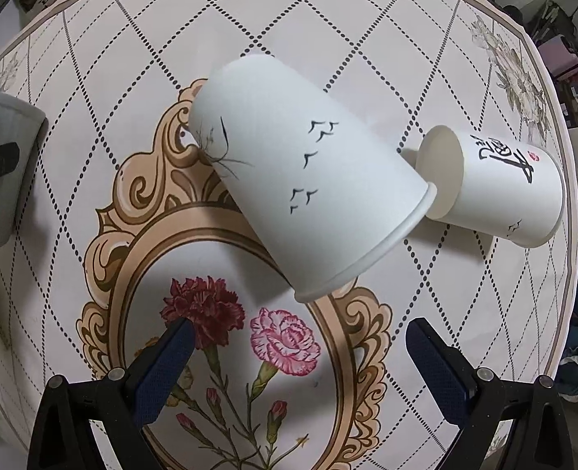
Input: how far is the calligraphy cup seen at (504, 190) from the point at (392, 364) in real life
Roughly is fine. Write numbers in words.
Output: one hundred twenty-eight millimetres
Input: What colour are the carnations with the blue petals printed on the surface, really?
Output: Red.
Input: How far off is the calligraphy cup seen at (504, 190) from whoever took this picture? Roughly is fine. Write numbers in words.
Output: ninety millimetres
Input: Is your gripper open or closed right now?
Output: It's open.
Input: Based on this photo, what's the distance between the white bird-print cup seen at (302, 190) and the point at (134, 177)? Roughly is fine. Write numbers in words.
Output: one hundred seven millimetres
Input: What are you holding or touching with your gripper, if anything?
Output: Nothing.
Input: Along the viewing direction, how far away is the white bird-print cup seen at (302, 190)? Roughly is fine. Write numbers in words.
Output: seventy-two millimetres
